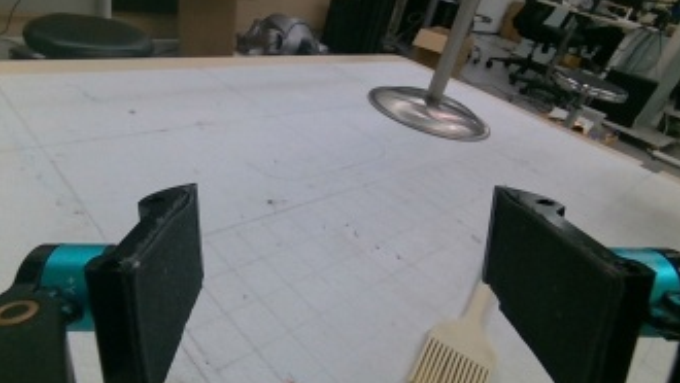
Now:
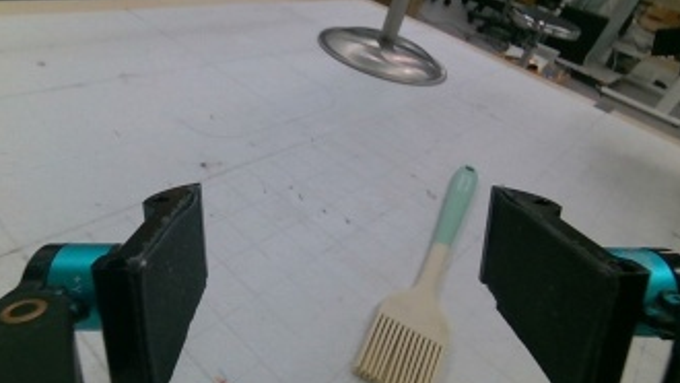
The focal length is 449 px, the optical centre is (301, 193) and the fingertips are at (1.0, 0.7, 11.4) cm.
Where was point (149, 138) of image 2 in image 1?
[223, 177]
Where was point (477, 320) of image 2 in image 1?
[521, 352]
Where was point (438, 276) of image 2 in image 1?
[484, 310]
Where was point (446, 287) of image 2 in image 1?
[491, 320]
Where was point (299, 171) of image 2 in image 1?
[354, 212]
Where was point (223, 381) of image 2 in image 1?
out of view
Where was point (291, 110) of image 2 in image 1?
[345, 158]
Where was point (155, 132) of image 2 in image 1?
[228, 172]
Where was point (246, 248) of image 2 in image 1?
[309, 274]
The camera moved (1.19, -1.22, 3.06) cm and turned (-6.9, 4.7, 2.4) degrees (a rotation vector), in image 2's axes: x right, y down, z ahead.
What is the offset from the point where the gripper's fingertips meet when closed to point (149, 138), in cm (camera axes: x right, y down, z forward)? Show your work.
In image 1: (223, 177)
Lens distortion: small
With the camera's turn undone = (223, 177) rotated by (6.9, -4.7, -2.4) degrees = (181, 126)
Parallax in x = 181 − 149 = 32 px
Pixels from centre = 181 − 301 = -120 px
Depth = (focal length × move right − pixels from centre × move ahead) ÷ parallax = (449 × 1.19 − (-120) × 3.06) ÷ 32 = (534.31 − (-367.2)) ÷ 32 = 901.51 ÷ 32 = 28.2 cm
Right of the camera = (x − centre x) × depth ÷ focal length = (149 − 301) × 28.2 ÷ 449 = -9.5 cm
Down from the camera = (y − centre y) × depth ÷ focal length = (138 − 193) × 28.2 ÷ 449 = -3.5 cm
Offset = (right, down, depth) − fingertips = (-9.5, -3.5, 28.2) − (1.0, 0.7, 11.4) = (-10.5, -4.2, 16.8) cm
Between the fingers? no
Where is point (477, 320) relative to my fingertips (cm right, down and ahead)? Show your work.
In image 1: (521, 352)
Lens distortion: small
With the camera's turn undone = (521, 352) rotated by (6.9, -4.7, -2.4) degrees = (476, 281)
Parallax in y = 281 − 320 = -39 px
Pixels from centre = 281 − 193 = 88 px
Depth = (focal length × move down − pixels from centre × move ahead) ÷ parallax = (449 × (-1.22) − 88 × 3.06) ÷ (-39) = (-547.78 − 269.28) ÷ (-39) = -817.06 ÷ (-39) = 21.0 cm
Right of the camera = (x − centre x) × depth ÷ focal length = (477 − 301) × 21.0 ÷ 449 = 8.2 cm
Down from the camera = (y − centre y) × depth ÷ focal length = (320 − 193) × 21.0 ÷ 449 = 5.9 cm
Offset = (right, down, depth) − fingertips = (8.2, 5.9, 21.0) − (1.0, 0.7, 11.4) = (7.2, 5.2, 9.6) cm
Between the fingers? no
